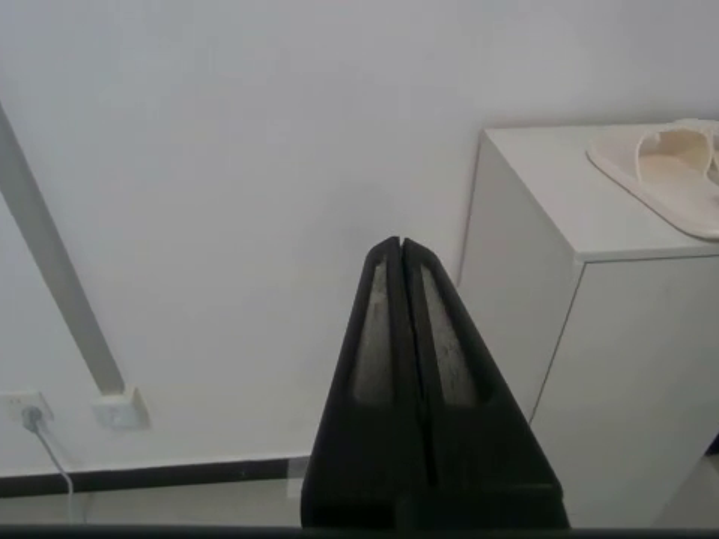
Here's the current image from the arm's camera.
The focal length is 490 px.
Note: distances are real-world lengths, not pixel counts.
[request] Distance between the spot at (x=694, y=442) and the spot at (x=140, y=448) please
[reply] 0.794 m.
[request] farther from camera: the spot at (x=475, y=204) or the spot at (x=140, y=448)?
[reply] The spot at (x=140, y=448).
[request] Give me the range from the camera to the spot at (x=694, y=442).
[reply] 0.518 m.
